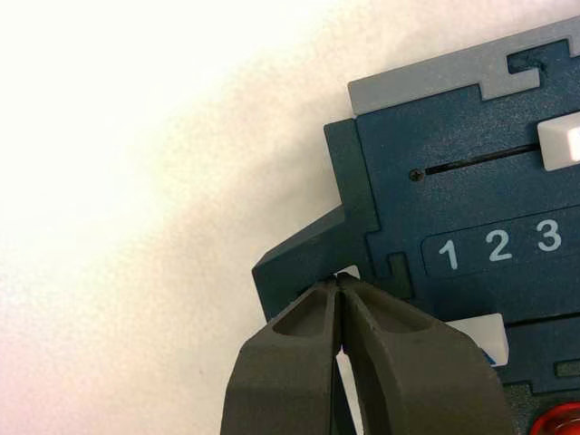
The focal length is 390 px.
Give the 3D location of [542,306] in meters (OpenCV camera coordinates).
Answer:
(0.090, 0.032, 0.134)

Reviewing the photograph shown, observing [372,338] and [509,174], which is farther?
[509,174]

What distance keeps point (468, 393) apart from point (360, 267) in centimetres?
7.5

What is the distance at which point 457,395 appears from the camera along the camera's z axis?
68mm

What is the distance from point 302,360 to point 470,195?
0.289ft

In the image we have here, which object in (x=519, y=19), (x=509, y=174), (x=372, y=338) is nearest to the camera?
(x=372, y=338)

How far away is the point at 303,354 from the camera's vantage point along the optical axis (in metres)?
0.08

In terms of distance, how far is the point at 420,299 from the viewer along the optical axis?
0.14m

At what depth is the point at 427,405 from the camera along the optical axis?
6.8 centimetres

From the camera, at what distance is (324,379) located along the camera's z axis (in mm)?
72

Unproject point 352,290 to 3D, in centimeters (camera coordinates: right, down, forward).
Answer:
(1.9, 2.1, 11.5)

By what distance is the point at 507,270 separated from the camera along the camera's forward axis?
0.13 meters

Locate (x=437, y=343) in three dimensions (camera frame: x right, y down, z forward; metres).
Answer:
(0.031, 0.026, 0.079)

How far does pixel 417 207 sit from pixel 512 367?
0.07m

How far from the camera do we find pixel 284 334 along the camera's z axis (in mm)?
89

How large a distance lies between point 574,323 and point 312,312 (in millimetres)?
103

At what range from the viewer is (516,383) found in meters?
0.14

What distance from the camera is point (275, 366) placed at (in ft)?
0.25

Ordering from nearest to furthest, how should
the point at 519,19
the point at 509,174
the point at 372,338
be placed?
the point at 372,338
the point at 509,174
the point at 519,19

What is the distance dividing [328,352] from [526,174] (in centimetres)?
9.5

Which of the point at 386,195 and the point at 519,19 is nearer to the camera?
the point at 386,195

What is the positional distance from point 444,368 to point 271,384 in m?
0.03
